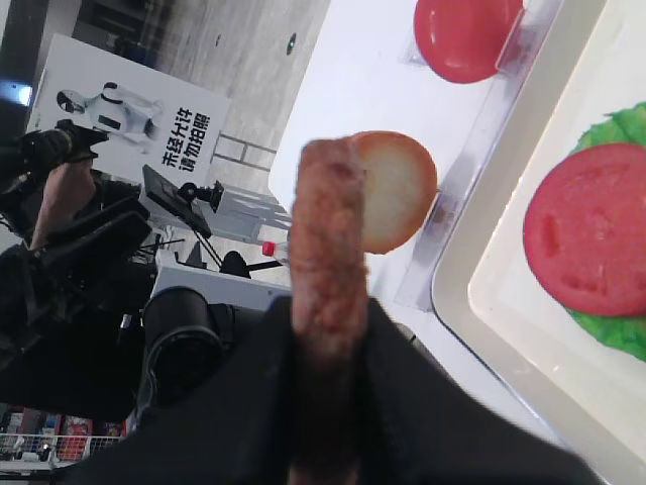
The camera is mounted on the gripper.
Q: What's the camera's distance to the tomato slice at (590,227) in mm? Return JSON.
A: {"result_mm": 234}
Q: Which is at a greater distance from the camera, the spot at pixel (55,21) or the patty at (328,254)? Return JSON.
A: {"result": "spot at pixel (55,21)"}
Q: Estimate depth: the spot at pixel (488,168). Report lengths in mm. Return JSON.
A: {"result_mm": 317}
